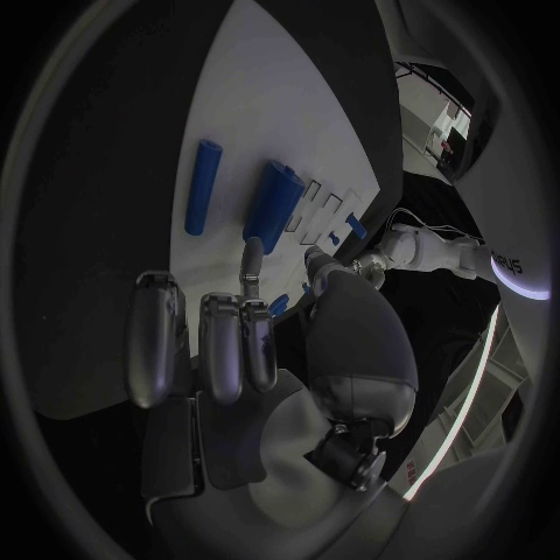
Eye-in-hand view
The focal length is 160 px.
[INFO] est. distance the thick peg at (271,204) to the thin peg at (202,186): 48 mm
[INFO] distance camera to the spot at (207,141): 71 mm
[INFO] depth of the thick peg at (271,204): 107 mm
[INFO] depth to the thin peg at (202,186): 77 mm
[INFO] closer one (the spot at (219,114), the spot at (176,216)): The spot at (219,114)
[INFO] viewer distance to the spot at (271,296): 317 mm
